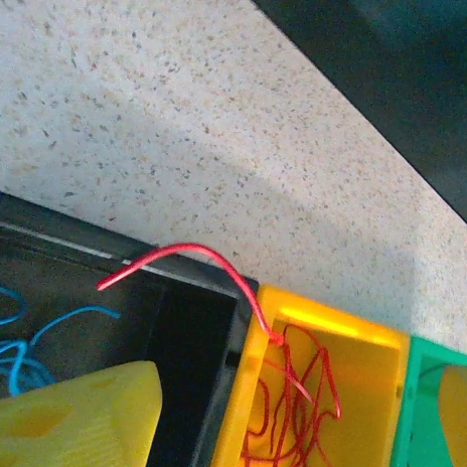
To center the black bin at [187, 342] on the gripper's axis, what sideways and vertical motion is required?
left by 5.2 cm; down by 5.3 cm
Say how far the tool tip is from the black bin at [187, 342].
10.4 cm
